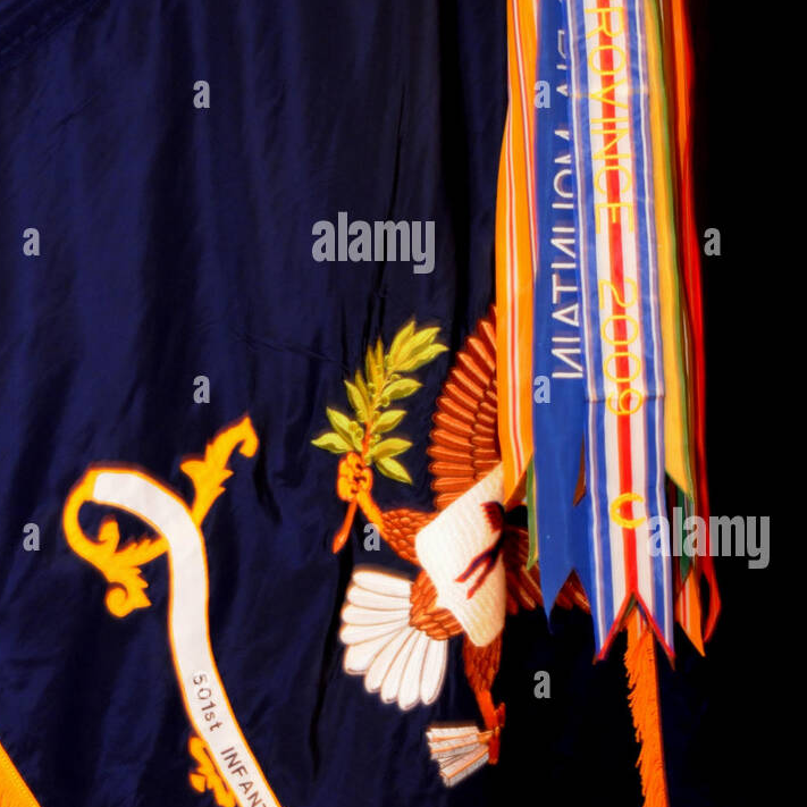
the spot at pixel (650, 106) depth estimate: 1.75 m
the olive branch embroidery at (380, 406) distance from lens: 1.74 m
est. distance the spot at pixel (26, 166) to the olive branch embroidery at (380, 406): 0.36 m
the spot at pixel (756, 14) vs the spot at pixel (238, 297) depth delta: 0.46 m
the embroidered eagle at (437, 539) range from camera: 1.74 m
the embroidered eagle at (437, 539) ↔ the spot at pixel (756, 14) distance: 0.77 m
